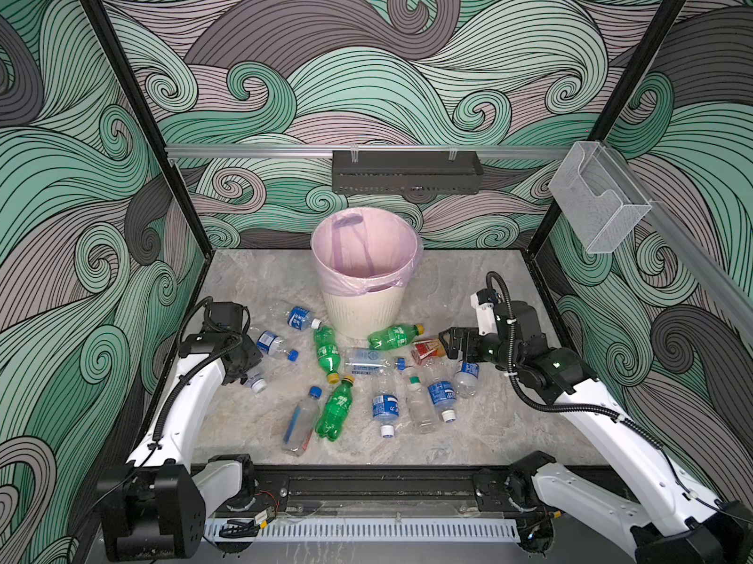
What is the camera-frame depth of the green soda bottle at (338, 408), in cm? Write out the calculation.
Real size ~ 16.4 cm
Edges: (322, 438), (353, 377)
Size in the image = sqrt((353 - 322)**2 + (438 - 377)**2) = 68 px
Focal length ~ 340 px
Distance from the camera = focal length * real size / size in the image = 340 * 16.4 / 68 = 82.0 cm
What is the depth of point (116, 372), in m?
0.809
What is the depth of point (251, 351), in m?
0.751
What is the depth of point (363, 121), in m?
0.904
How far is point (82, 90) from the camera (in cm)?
70.9
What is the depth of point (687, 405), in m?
0.702
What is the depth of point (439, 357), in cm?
91.7
